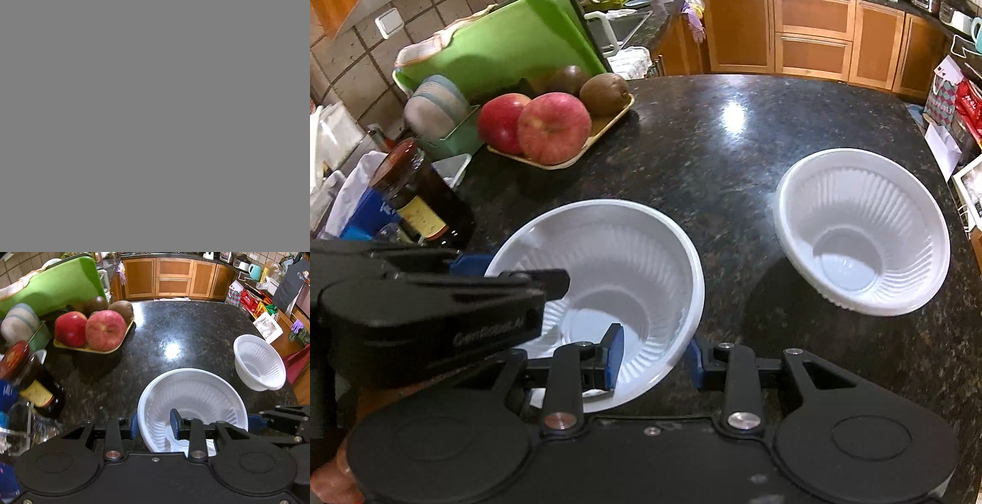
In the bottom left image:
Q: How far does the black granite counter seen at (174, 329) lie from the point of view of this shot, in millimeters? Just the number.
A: 336
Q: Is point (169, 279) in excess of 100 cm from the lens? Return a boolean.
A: true
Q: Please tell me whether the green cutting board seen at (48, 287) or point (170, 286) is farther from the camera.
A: point (170, 286)
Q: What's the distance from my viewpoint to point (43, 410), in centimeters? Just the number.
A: 17.6
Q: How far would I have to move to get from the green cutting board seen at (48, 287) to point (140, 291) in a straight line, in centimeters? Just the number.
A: 224.6
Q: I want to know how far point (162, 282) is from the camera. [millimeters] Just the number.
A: 2048
